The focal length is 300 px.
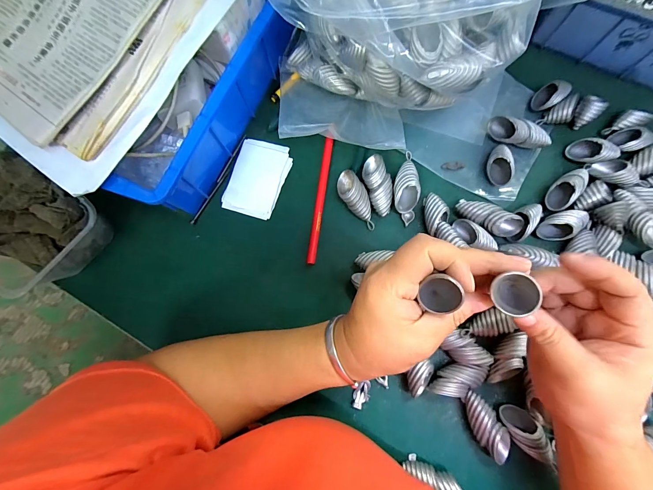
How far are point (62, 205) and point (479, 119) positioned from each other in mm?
449

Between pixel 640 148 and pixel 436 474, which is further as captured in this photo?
pixel 640 148

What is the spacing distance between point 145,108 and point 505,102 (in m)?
0.384

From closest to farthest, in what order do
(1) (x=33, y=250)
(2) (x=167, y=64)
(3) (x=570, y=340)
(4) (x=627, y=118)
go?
1. (3) (x=570, y=340)
2. (2) (x=167, y=64)
3. (1) (x=33, y=250)
4. (4) (x=627, y=118)

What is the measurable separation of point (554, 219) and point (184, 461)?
371 millimetres

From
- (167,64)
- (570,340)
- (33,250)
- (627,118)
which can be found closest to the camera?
(570,340)

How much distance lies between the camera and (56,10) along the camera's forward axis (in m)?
0.257

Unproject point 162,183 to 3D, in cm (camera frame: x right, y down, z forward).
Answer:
(-14.1, -5.3, 25.8)

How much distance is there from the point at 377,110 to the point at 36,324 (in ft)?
4.951

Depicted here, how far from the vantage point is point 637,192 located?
31.2cm

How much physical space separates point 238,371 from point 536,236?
320 mm

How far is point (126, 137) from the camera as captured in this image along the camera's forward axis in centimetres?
25.0

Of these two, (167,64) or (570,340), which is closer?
(570,340)

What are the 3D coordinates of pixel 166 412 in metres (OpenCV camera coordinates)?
(-0.100, 0.104, 0.186)

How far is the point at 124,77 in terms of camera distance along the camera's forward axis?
24.8 cm

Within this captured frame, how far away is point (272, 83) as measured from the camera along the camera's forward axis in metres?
0.354

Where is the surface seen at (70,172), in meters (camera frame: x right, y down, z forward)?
(-0.214, -0.060, 0.251)

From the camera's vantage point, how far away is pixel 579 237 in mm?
306

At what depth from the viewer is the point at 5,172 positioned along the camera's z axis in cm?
28.4

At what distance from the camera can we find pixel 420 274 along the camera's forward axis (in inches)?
6.83

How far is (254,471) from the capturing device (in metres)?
0.163

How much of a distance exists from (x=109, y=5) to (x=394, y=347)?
1.139 feet

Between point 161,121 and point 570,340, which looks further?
point 161,121
